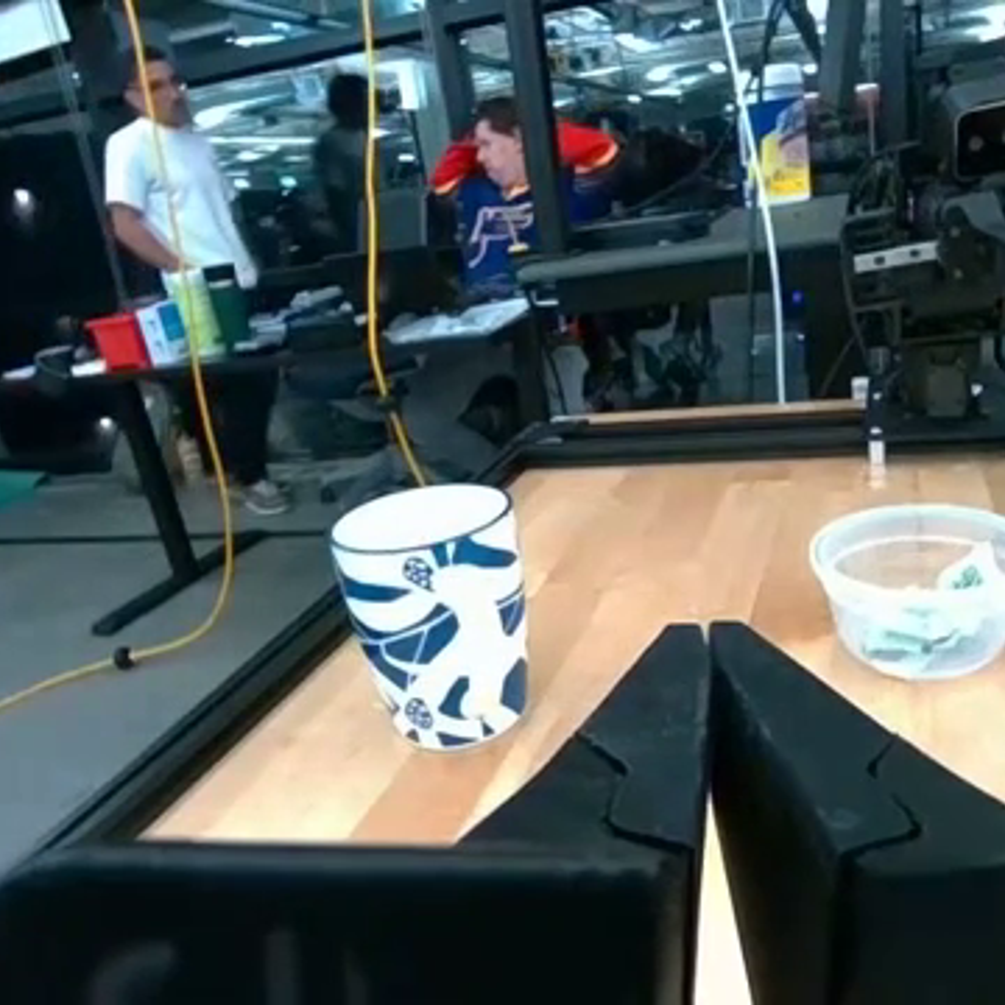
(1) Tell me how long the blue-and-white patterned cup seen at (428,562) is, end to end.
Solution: around 0.125 m
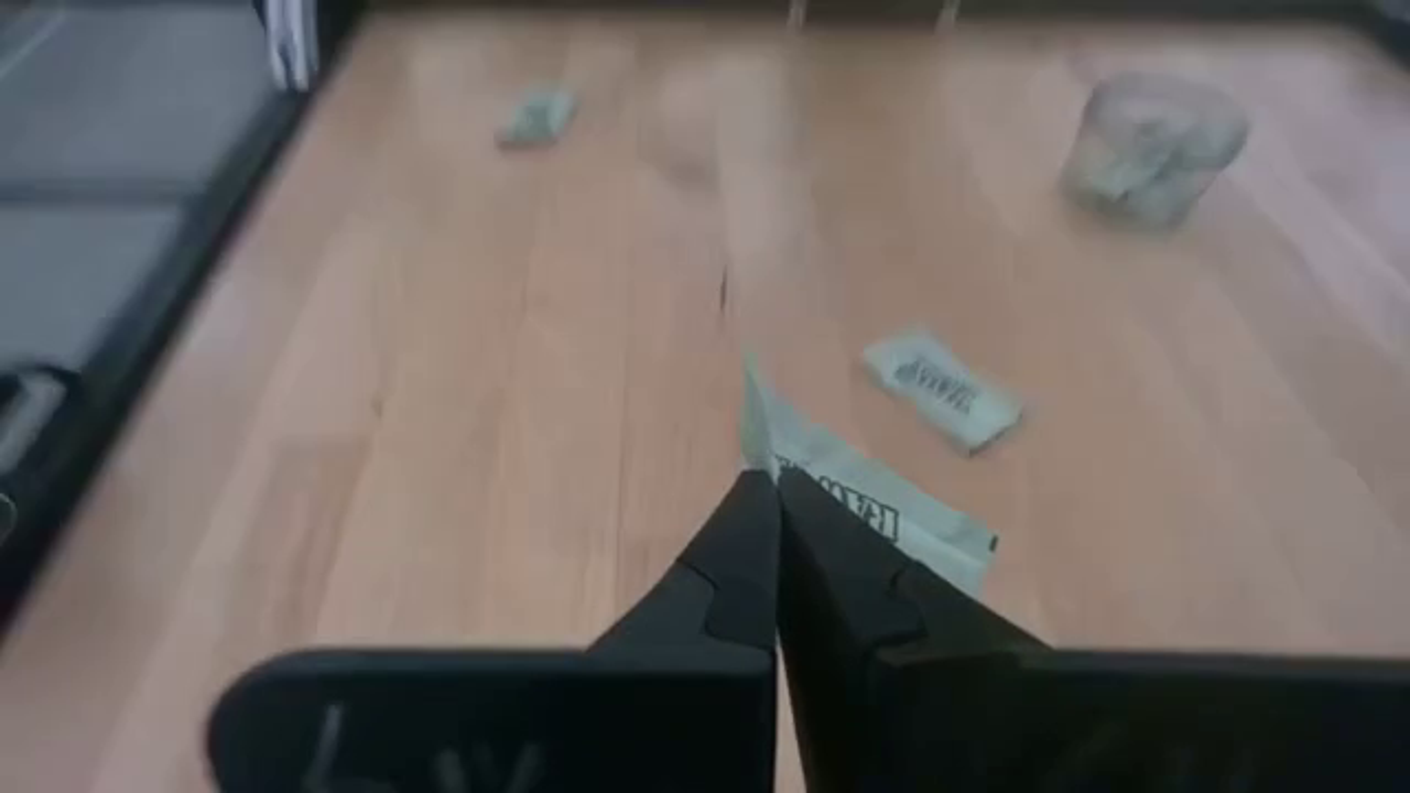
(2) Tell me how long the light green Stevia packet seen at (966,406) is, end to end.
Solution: around 0.061 m
